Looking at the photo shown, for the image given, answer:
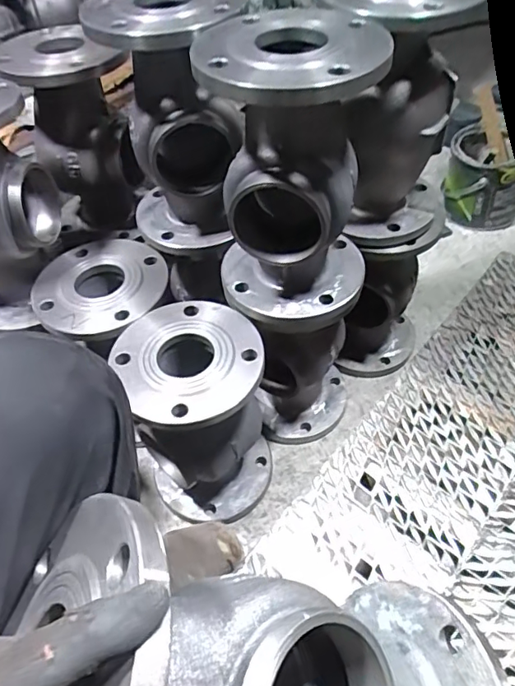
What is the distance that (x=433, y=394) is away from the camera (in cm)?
65.4

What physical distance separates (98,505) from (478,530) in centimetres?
41.5

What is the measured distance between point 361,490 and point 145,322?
1.055ft

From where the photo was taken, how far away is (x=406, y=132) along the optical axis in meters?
0.62

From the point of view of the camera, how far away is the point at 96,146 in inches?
30.04

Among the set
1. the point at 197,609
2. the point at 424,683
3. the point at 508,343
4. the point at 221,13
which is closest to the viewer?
the point at 197,609

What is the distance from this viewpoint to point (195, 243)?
722mm

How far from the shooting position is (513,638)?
48.0 centimetres

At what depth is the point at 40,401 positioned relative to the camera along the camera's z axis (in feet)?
0.95

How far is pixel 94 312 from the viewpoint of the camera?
67.4cm

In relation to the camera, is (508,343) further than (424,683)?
Yes

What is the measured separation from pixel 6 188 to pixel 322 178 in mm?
393

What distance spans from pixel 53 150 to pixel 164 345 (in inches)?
14.18

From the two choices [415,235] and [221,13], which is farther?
[415,235]

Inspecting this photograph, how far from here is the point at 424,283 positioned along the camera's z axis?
1.08 m

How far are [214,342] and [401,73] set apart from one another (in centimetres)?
36.3

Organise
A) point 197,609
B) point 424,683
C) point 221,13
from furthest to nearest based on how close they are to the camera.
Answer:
point 221,13 > point 424,683 > point 197,609

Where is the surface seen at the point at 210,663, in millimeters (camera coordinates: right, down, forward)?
(-23, 159, 265)

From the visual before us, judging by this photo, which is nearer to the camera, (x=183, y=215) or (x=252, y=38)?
(x=252, y=38)

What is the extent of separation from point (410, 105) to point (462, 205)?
0.61 metres

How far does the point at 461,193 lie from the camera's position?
1125 mm

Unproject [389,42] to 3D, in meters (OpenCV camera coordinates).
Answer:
(0.115, -0.261, 0.462)

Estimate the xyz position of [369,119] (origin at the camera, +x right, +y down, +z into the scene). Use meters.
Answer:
(0.130, -0.258, 0.615)
